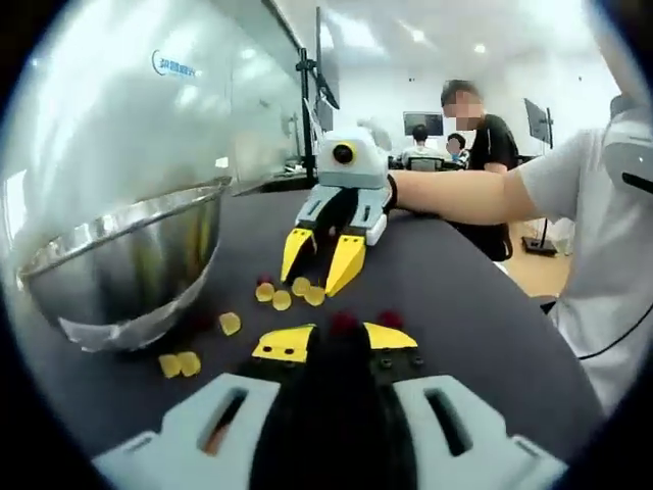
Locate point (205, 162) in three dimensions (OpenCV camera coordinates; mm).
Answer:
(-557, -337, 787)

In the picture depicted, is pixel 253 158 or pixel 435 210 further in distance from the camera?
pixel 253 158

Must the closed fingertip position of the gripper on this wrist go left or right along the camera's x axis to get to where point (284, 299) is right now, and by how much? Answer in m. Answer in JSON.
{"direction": "left", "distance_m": 0.037}

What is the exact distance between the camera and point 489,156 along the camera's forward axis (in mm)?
724

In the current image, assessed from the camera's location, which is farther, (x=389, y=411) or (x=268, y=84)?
(x=268, y=84)

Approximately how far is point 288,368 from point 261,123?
1.568 meters

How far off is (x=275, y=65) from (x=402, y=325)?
200.8 centimetres

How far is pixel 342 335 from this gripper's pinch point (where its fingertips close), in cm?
1.8

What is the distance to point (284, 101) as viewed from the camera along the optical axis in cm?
166.2

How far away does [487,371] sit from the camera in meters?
0.084

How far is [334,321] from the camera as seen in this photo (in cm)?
14.7

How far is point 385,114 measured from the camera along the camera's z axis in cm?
311.9

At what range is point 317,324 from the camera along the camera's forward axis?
0.475 ft

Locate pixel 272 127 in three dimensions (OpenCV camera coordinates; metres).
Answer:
(-0.470, -0.887, 1.495)

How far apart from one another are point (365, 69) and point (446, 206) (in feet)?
12.475

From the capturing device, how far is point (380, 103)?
3.062 m

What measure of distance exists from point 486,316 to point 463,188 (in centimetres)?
24.4

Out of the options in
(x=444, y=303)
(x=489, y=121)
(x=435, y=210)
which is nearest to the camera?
(x=444, y=303)

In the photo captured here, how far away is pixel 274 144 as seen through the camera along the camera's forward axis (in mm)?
1581

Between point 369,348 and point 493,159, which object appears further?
point 493,159

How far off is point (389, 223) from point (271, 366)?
0.293 meters

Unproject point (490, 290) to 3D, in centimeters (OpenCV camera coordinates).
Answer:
(14.1, 4.5, 15.2)

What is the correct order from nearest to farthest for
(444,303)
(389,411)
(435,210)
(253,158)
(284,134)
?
(389,411) < (444,303) < (435,210) < (253,158) < (284,134)

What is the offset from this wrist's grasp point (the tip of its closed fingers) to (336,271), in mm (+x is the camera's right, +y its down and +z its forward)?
(6, -24, 55)

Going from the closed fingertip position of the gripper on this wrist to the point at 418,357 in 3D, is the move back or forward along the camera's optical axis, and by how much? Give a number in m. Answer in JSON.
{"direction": "back", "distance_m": 0.047}

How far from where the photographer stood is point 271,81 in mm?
1320

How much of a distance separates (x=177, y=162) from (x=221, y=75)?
548mm
